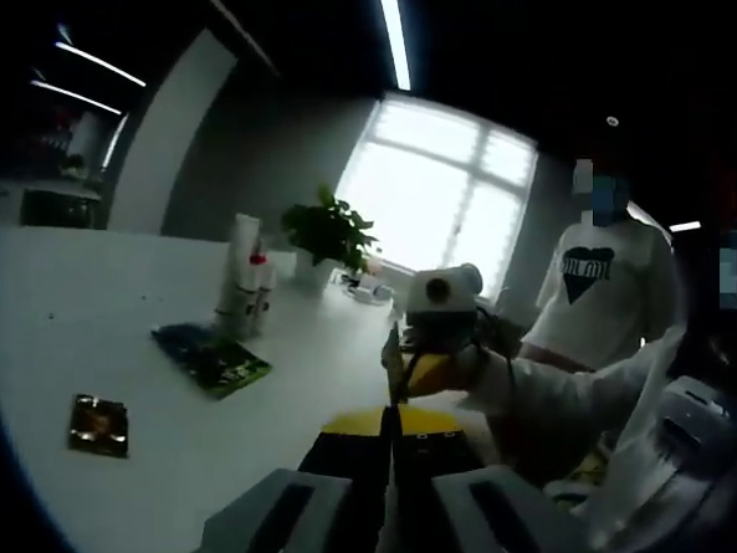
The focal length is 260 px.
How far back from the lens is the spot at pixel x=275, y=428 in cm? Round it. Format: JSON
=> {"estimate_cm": 23}
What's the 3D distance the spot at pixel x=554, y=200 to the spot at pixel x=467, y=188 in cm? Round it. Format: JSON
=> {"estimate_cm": 93}
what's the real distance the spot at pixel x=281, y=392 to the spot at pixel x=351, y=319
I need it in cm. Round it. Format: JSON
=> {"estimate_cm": 46}
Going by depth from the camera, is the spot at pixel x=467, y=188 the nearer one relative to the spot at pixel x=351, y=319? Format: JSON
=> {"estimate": false}
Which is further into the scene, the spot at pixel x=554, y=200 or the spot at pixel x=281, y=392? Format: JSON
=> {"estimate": "spot at pixel x=554, y=200"}
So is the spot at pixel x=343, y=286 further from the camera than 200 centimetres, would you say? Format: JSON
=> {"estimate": false}
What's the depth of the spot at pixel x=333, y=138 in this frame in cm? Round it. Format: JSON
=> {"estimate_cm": 235}
